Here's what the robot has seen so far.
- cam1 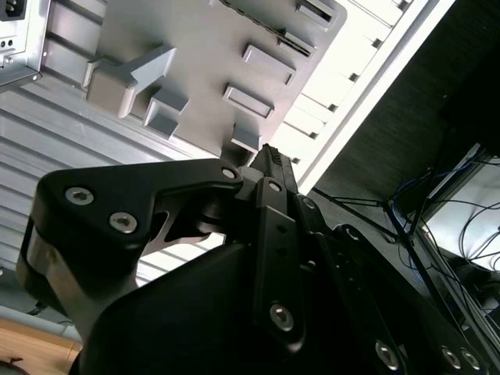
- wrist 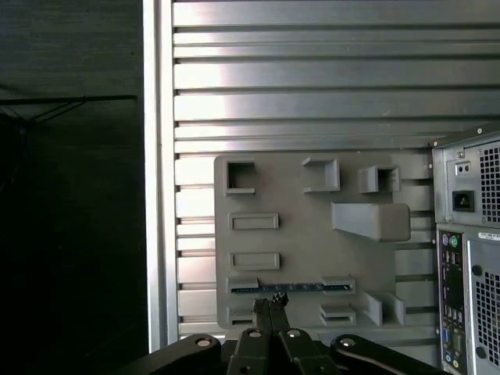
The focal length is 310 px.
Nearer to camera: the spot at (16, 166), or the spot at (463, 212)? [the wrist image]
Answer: The spot at (463, 212) is in front.
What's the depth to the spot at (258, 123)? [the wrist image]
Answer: 15.2 in from the camera.
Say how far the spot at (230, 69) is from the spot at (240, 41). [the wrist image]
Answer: That's roughly 1.5 in.
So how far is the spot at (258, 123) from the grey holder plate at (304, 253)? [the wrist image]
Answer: They're about 6.7 in apart.
